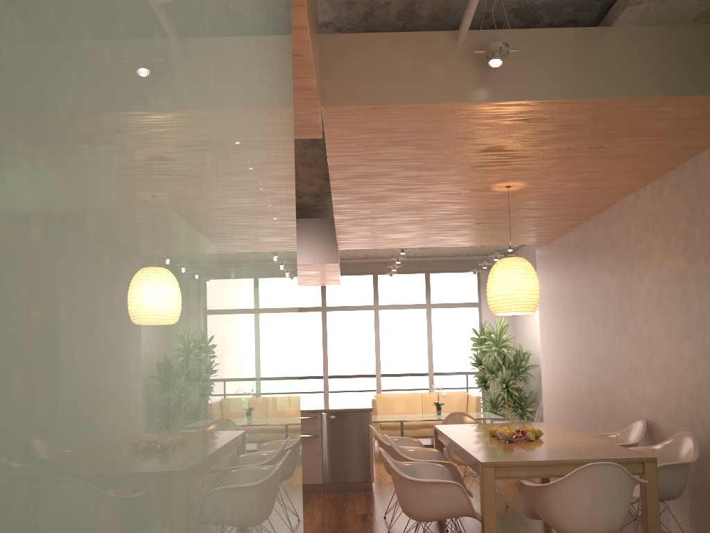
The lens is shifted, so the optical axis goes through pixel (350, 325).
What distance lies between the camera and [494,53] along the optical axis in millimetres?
3140

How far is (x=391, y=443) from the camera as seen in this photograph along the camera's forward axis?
4.49 m

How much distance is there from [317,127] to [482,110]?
0.97m

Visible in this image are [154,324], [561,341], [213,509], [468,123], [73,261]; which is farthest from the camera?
[561,341]

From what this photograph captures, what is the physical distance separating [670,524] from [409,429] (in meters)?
5.40

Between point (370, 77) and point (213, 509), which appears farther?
point (370, 77)

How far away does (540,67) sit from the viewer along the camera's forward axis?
3.30 m

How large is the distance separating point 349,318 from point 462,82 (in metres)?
8.72

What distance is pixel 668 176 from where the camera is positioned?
4675 mm

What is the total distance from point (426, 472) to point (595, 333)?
292 centimetres

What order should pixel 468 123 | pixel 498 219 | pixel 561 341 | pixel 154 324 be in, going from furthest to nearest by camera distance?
pixel 561 341
pixel 498 219
pixel 468 123
pixel 154 324

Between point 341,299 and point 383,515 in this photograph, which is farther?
point 341,299

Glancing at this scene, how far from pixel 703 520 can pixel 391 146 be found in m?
3.41

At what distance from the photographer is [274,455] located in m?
0.89

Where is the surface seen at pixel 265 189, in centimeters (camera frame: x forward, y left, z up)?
(87, 12, 19)

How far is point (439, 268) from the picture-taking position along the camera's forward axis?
39.1 ft

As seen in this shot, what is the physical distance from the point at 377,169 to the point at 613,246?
2.60m

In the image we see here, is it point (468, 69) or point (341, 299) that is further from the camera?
point (341, 299)

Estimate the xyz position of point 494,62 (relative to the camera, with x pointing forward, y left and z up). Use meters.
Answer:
(3.14, -0.74, 1.35)

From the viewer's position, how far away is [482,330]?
447 inches

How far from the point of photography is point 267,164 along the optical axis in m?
0.91

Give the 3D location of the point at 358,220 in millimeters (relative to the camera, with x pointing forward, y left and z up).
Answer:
(5993, -75, 1034)

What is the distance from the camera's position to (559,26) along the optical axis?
12.1ft
